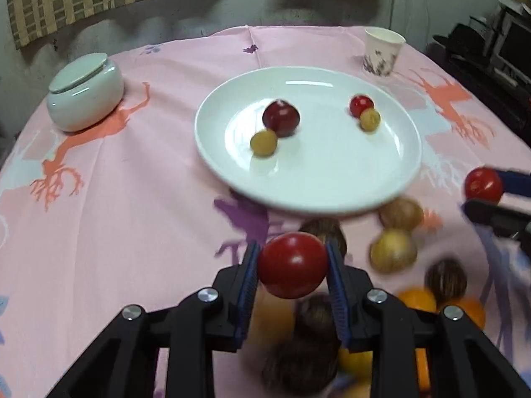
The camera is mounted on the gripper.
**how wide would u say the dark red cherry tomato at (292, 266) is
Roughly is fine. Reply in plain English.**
Something like 3cm.

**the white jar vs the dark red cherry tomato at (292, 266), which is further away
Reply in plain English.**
The white jar is deeper.

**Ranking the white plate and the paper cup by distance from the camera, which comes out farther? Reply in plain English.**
I think the paper cup.

